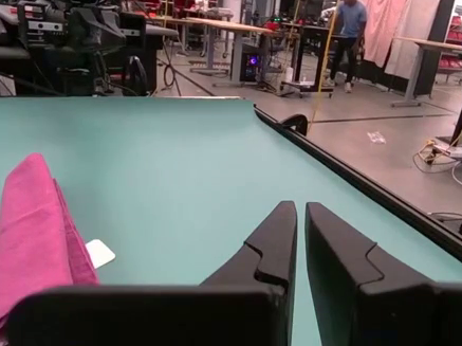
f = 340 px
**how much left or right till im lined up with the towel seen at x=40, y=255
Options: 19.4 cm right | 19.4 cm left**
19.4 cm left

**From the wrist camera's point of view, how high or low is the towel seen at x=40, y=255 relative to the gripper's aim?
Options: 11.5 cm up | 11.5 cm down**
11.5 cm down

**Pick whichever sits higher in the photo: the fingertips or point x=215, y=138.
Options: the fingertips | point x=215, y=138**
point x=215, y=138

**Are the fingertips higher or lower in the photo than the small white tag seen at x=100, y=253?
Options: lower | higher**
higher

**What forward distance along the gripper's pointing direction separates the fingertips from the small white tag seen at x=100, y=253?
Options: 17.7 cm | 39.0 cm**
17.7 cm

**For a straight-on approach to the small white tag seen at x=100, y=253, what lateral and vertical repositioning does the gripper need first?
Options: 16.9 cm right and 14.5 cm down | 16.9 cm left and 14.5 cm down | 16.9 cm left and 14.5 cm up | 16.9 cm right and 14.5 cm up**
16.9 cm left and 14.5 cm down

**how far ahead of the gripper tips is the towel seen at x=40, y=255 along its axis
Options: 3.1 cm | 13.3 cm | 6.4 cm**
13.3 cm

